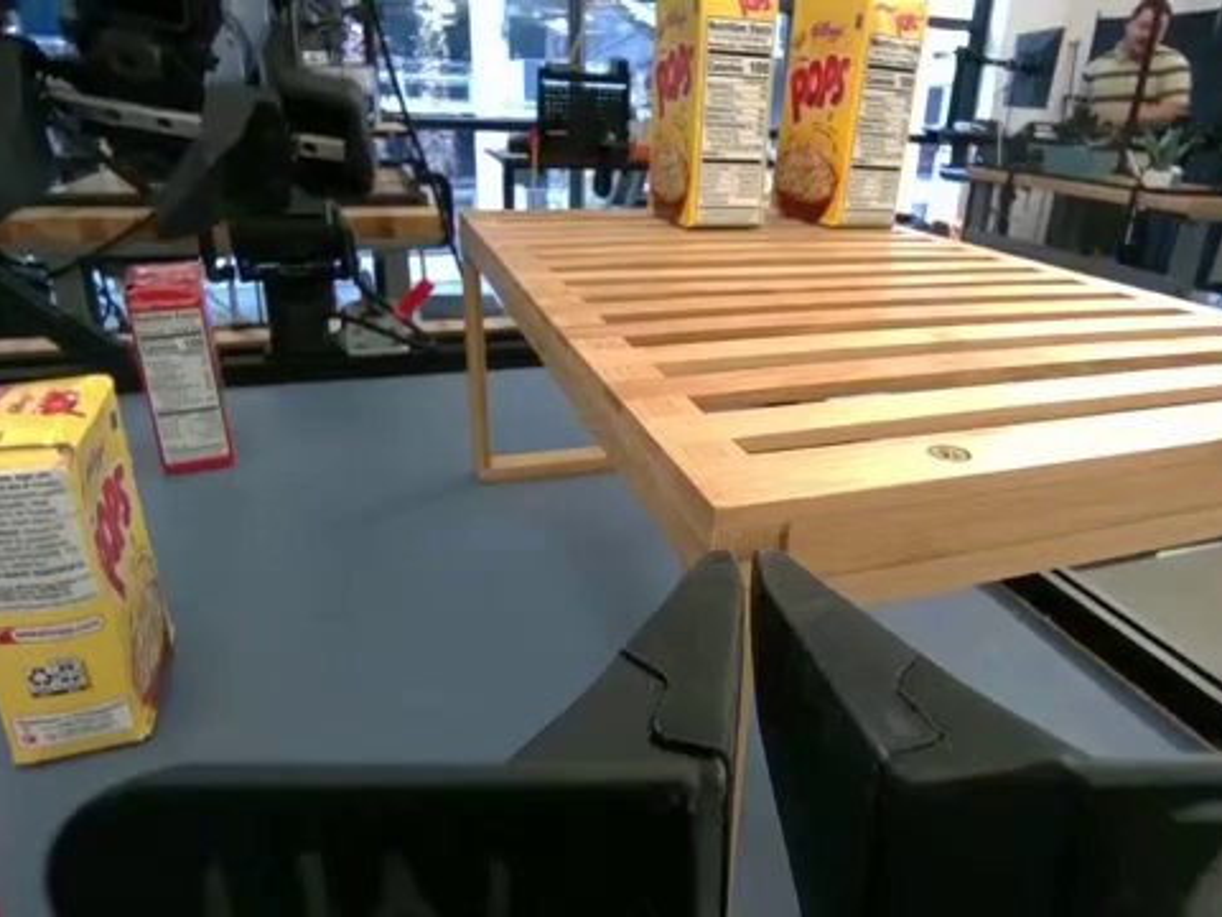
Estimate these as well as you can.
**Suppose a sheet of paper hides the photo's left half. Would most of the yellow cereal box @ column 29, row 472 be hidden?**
yes

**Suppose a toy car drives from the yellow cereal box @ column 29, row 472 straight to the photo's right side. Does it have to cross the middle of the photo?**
yes

